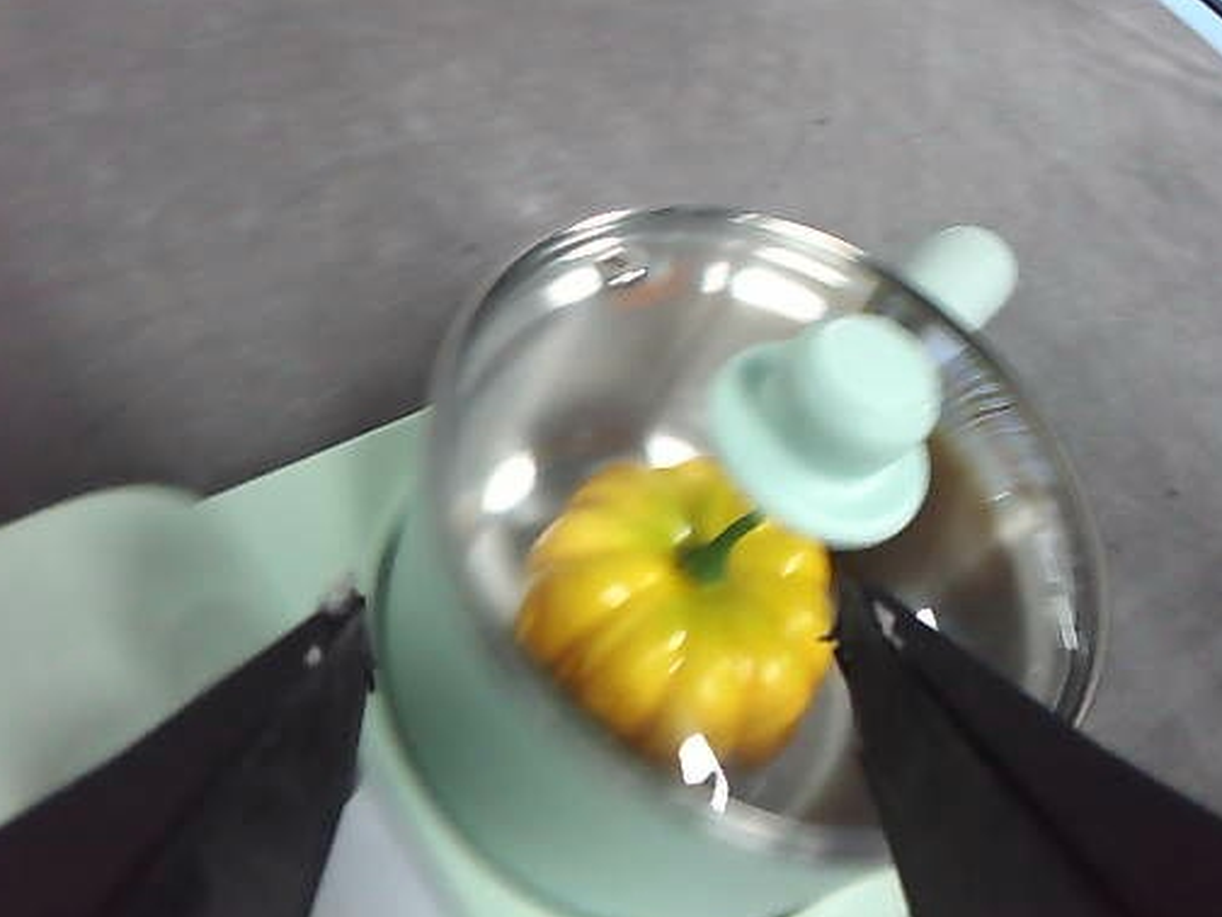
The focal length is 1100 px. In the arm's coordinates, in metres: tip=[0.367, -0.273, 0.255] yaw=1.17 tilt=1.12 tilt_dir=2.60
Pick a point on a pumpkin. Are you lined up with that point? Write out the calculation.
Pumpkin: at (670, 617)
Where the gripper would land, going straight down: (466, 903)
Error right in the picture ≈ 0.046 m
Error up in the picture ≈ 0.069 m
Picture right, in the arm's axes = (cos(yaw), sin(yaw)) = (cos(1.17), sin(1.17)) = (0.390, 0.921)
Picture up, in the arm's axes = (-sin(yaw), cos(yaw)) = (-0.921, 0.390)
Move = error right × picture right + error up × picture up = 0.046 × (0.390, 0.921) + 0.069 × (-0.921, 0.390) = (-0.046, 0.069) m
Goal = tip + move = (0.367, -0.273) + (-0.046, 0.069) = (0.321, -0.204) m
Length of the move = √((-0.046)² + 0.069²) = 0.083 m
Lined up (within 0.02 m)? 0.083 ≥ 0.02, so no
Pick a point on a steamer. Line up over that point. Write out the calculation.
Steamer: at (971, 481)
Where the gripper would land, going straight down: (466, 903)
Error right in the picture ≈ 0.122 m
Error up in the picture ≈ 0.108 m
Picture right, in the arm's axes = (cos(yaw), sin(yaw)) = (cos(1.17), sin(1.17)) = (0.390, 0.921)
Picture up, in the arm's axes = (-sin(yaw), cos(yaw)) = (-0.921, 0.390)
Move = error right × picture right + error up × picture up = 0.122 × (0.390, 0.921) + 0.108 × (-0.921, 0.390) = (-0.052, 0.154) m
Goal = tip + move = (0.367, -0.273) + (-0.052, 0.154) = (0.315, -0.119) m
Length of the move = √((-0.052)² + 0.154²) = 0.163 m
Already lined up (within 0.02 m)? 0.163 ≥ 0.02, so no
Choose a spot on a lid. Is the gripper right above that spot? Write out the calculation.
Lid: at (568, 335)
Where the gripper would land, going straight down: (466, 903)
Error right in the picture ≈ 0.012 m
Error up in the picture ≈ 0.121 m
Picture right, in the arm's axes = (cos(yaw), sin(yaw)) = (cos(1.17), sin(1.17)) = (0.390, 0.921)
Picture up, in the arm's axes = (-sin(yaw), cos(yaw)) = (-0.921, 0.390)
Move = error right × picture right + error up × picture up = 0.012 × (0.390, 0.921) + 0.121 × (-0.921, 0.390) = (-0.107, 0.058) m
Goal = tip + move = (0.367, -0.273) + (-0.107, 0.058) = (0.260, -0.215) m
Length of the move = √((-0.107)² + 0.058²) = 0.122 m
Lined up (within 0.02 m)? 0.122 ≥ 0.02, so no
